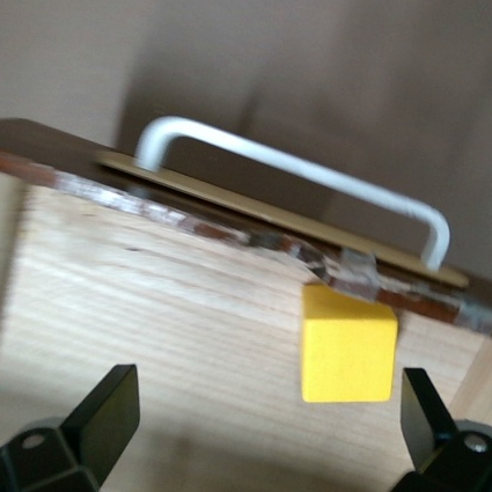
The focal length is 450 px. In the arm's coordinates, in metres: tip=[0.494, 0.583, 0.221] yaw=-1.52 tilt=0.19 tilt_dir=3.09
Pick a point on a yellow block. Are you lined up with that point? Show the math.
Yellow block: at (349, 340)
Spot straight below the gripper: (293, 206)
Error right in the picture ≈ 0.033 m
Error up in the picture ≈ -0.033 m
Picture right, in the arm's axes = (cos(yaw), sin(yaw)) = (cos(-1.52), sin(-1.52)) = (0.051, -0.999)
Picture up, in the arm's axes = (-sin(yaw), cos(yaw)) = (0.999, 0.051)
Move = error right * picture right + error up * picture up = 0.033 * (0.051, -0.999) + (-0.033) * (0.999, 0.051) = (-0.031, -0.035) m
Target = tip + move = (0.494, 0.583) + (-0.031, -0.035) = (0.463, 0.548) m
Distance to move = sqrt((-0.031)^2 + (-0.035)^2) = 0.047 m
Lined up (within 0.02 m)? 0.047 >= 0.02, so no
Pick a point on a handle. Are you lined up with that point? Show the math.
Handle: at (168, 127)
Spot straight below the gripper: (293, 206)
Error right in the picture ≈ -0.055 m
Error up in the picture ≈ 0.082 m
Picture right, in the arm's axes = (cos(yaw), sin(yaw)) = (cos(-1.52), sin(-1.52)) = (0.051, -0.999)
Picture up, in the arm's axes = (-sin(yaw), cos(yaw)) = (0.999, 0.051)
Move = error right * picture right + error up * picture up = -0.055 * (0.051, -0.999) + 0.082 * (0.999, 0.051) = (0.079, 0.059) m
Target = tip + move = (0.494, 0.583) + (0.079, 0.059) = (0.573, 0.642) m
Distance to move = sqrt(0.079^2 + 0.059^2) = 0.099 m
Lined up (within 0.02 m)? 0.099 >= 0.02, so no
